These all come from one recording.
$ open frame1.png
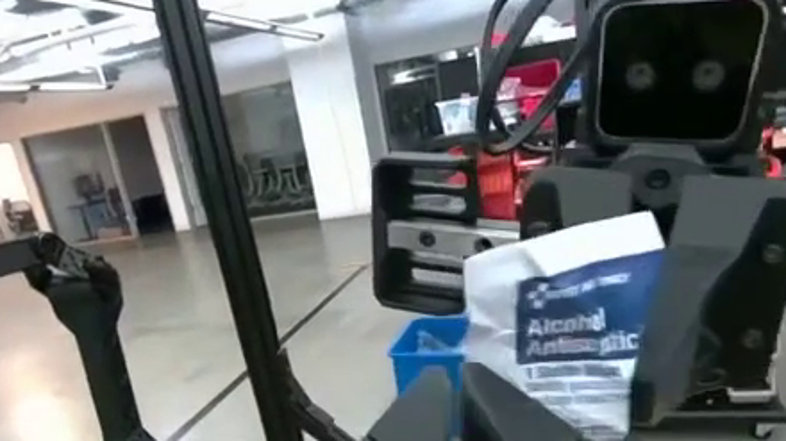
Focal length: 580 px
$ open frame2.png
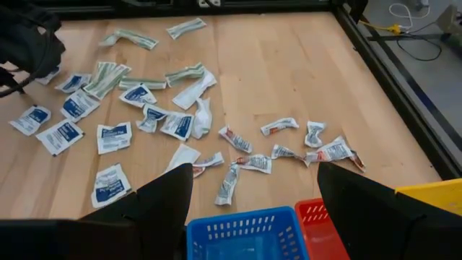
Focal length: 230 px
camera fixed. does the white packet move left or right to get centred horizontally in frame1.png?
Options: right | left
left

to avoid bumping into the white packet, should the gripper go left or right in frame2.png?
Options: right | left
right

